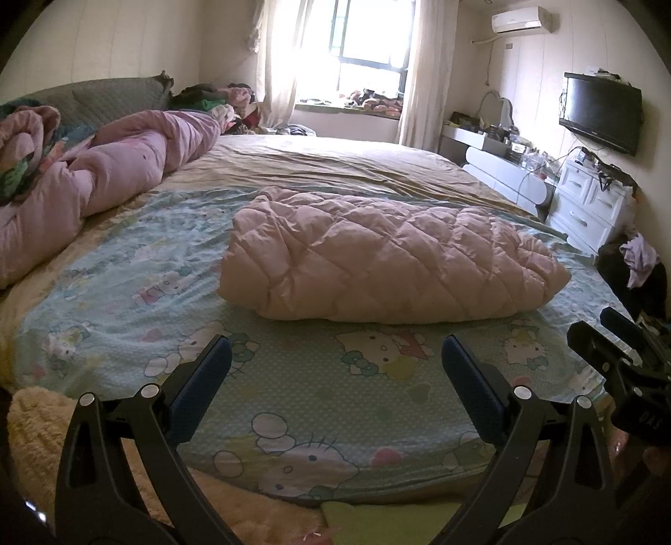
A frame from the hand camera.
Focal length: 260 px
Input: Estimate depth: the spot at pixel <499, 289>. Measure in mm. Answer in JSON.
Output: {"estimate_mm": 319}
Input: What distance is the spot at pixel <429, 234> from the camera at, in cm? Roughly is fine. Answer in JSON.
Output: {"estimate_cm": 36}
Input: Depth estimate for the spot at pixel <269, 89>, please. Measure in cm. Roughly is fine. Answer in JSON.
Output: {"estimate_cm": 210}
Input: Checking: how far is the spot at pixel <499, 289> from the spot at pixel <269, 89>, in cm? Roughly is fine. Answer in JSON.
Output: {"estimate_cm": 270}
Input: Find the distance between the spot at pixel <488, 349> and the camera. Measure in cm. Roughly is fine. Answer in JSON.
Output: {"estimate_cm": 31}
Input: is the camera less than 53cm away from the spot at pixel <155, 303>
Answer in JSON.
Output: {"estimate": true}
